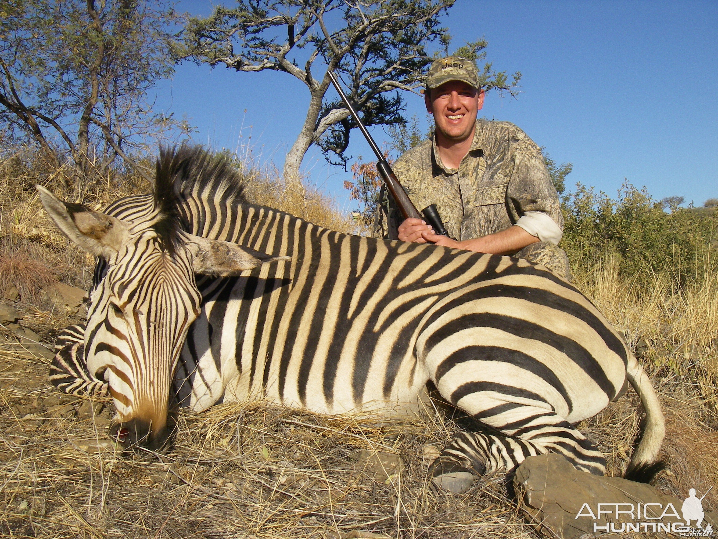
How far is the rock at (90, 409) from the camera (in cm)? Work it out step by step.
Opposite edges: (77, 409), (101, 409)
True size ≈ 13.3 cm
Size in the image = 101 − 77 = 24 px
Focal length ≈ 470 px
Distance = focal length × true size / size in the image = 470 × 13.3 / 24 = 260.5 cm
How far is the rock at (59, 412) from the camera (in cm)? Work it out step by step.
Opposite edges: (46, 414), (75, 410)
True size ≈ 16.4 cm
Size in the image = √((75 − 46)² + (414 − 410)²) = 29 px
Distance = focal length × true size / size in the image = 470 × 16.4 / 29 = 265.8 cm
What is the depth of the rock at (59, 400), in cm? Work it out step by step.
Opposite edges: (43, 405), (77, 397)
True size ≈ 20.7 cm
Size in the image = √((77 − 43)² + (405 − 397)²) = 35 px
Distance = focal length × true size / size in the image = 470 × 20.7 / 35 = 278.0 cm
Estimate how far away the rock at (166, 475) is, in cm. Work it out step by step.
Opposite edges: (149, 475), (180, 477)
True size ≈ 14.1 cm
Size in the image = √((180 − 149)² + (477 − 475)²) = 31 px
Distance = focal length × true size / size in the image = 470 × 14.1 / 31 = 213.8 cm
